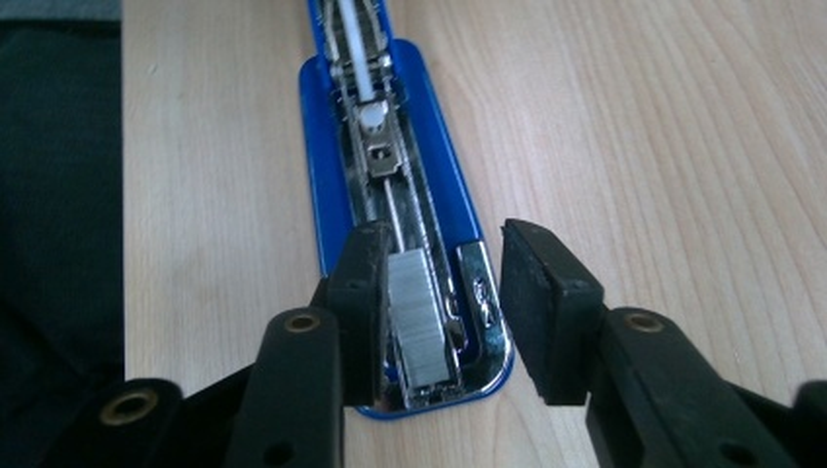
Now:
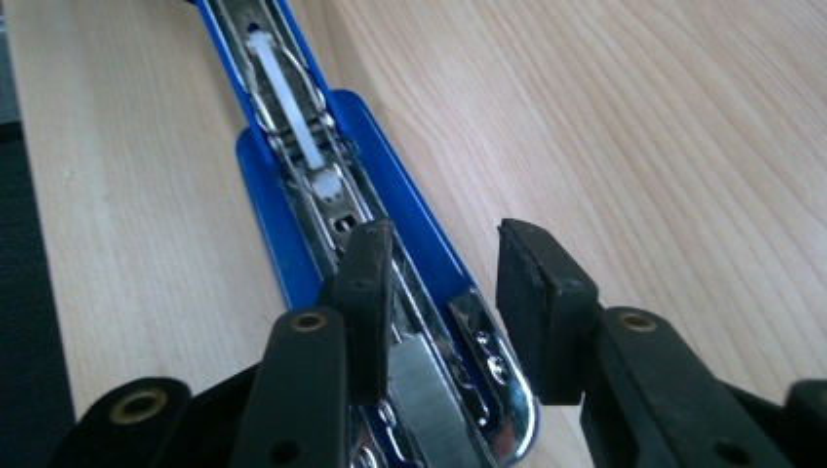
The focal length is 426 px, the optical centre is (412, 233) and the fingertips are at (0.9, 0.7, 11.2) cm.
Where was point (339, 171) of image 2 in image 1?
[386, 108]
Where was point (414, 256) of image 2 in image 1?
[435, 199]
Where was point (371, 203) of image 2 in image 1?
[408, 143]
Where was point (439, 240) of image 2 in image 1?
[462, 194]
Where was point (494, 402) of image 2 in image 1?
[475, 339]
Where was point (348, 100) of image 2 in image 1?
[408, 50]
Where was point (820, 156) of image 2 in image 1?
out of view
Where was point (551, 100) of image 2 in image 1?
[598, 90]
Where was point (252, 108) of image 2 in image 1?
[323, 39]
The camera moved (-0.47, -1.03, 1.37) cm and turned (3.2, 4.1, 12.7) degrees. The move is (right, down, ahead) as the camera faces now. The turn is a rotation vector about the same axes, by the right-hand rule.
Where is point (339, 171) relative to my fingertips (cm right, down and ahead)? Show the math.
In image 1: (386, 108)
Lens distortion: small
With the camera's turn undone = (386, 108) rotated by (-3.2, -4.1, -12.7) degrees = (332, 144)
Parallax in y = 144 − 171 = -27 px
Pixels from centre = 144 − 233 = -89 px
Depth = (focal length × move down − pixels from centre × move ahead) ÷ parallax = (426 × (-1.03) − (-89) × 1.37) ÷ (-27) = (-438.78 − (-121.93)) ÷ (-27) = -316.85 ÷ (-27) = 11.7 cm
Right of the camera = (x − centre x) × depth ÷ focal length = (339 − 412) × 11.7 ÷ 426 = -2.0 cm
Down from the camera = (y − centre y) × depth ÷ focal length = (171 − 233) × 11.7 ÷ 426 = -1.7 cm
Offset = (right, down, depth) − fingertips = (-2.0, -1.7, 11.7) − (0.9, 0.7, 11.2) = (-2.9, -2.4, 0.5) cm
If I closed now, would that point be between the fingertips? no
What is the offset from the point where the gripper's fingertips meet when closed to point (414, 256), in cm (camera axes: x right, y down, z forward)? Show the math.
In image 1: (435, 199)
Lens distortion: small
With the camera's turn undone = (435, 199) rotated by (-3.2, -4.1, -12.7) degrees = (399, 222)
Parallax in y = 222 − 256 = -34 px
Pixels from centre = 222 − 233 = -11 px
Depth = (focal length × move down − pixels from centre × move ahead) ÷ parallax = (426 × (-1.03) − (-11) × 1.37) ÷ (-34) = (-438.78 − (-15.07)) ÷ (-34) = -423.71 ÷ (-34) = 12.5 cm
Right of the camera = (x − centre x) × depth ÷ focal length = (414 − 412) × 12.5 ÷ 426 = 0.1 cm
Down from the camera = (y − centre y) × depth ÷ focal length = (256 − 233) × 12.5 ÷ 426 = 0.7 cm
Offset = (right, down, depth) − fingertips = (0.1, 0.7, 12.5) − (0.9, 0.7, 11.2) = (-0.8, 0.0, 1.3) cm
If I closed now, would that point be between the fingertips? maybe
